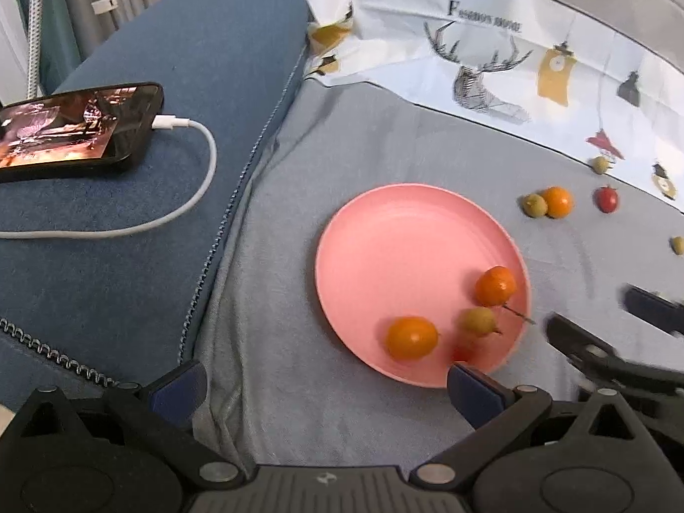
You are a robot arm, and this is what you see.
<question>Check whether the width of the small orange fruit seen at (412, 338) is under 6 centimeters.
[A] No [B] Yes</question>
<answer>[B]</answer>
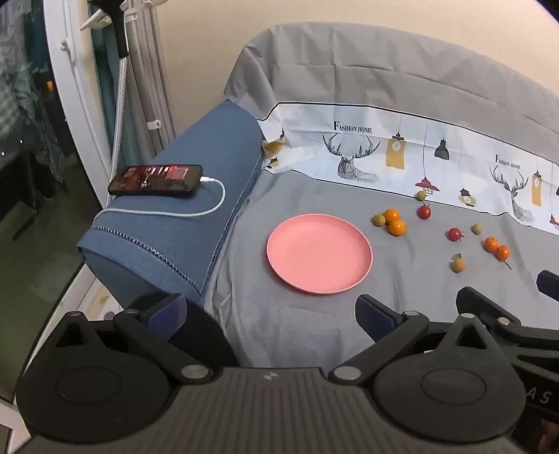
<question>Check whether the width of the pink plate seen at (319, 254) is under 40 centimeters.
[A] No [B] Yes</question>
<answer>[B]</answer>
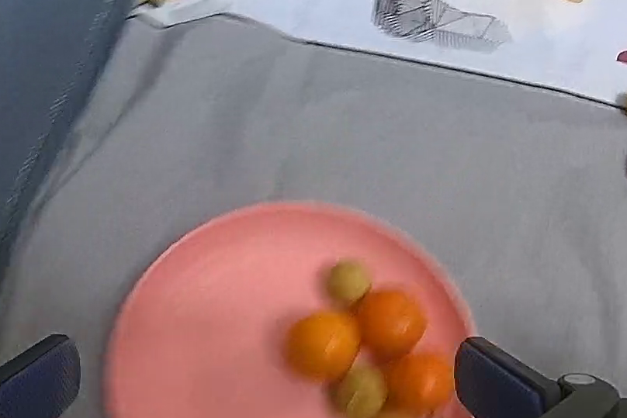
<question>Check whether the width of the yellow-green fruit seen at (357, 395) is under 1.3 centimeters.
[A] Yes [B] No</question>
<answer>[B]</answer>
